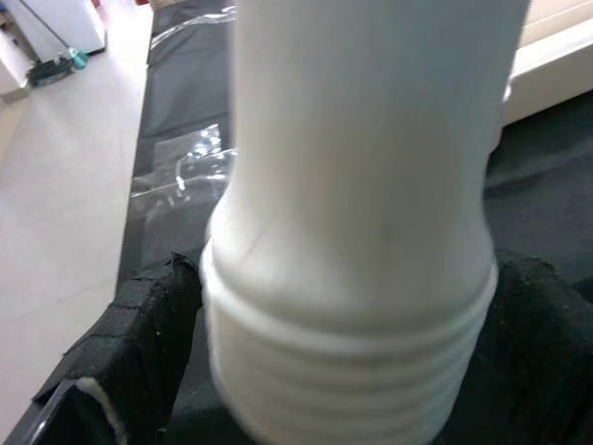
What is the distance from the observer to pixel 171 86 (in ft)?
1.367

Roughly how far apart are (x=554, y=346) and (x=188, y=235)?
20.0 cm

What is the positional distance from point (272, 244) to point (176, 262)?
3.6 cm

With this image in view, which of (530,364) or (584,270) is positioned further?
(584,270)

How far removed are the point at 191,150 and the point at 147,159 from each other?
0.037 metres

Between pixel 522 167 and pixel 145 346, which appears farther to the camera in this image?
pixel 522 167

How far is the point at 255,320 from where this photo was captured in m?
0.065

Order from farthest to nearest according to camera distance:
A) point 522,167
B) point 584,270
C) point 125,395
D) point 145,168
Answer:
1. point 145,168
2. point 522,167
3. point 584,270
4. point 125,395

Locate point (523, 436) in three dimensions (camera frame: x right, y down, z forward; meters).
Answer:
(0.040, 0.038, 0.070)

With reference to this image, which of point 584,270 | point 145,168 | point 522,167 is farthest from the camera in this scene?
point 145,168

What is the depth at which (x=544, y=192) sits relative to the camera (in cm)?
19.4

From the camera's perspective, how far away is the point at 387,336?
0.197 ft

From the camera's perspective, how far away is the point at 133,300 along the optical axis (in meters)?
0.072

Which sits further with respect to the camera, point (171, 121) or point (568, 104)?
point (171, 121)

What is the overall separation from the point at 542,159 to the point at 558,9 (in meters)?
0.158

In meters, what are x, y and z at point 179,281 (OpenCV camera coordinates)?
(-0.024, 0.012, 0.081)

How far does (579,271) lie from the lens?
15.7 centimetres

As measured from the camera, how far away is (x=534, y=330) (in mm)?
69

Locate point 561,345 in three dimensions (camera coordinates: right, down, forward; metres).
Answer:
(0.043, 0.020, 0.063)

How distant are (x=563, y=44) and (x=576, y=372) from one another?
0.247m

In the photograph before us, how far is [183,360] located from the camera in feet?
0.266

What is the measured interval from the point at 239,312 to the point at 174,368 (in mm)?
22

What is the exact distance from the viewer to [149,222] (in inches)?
9.95
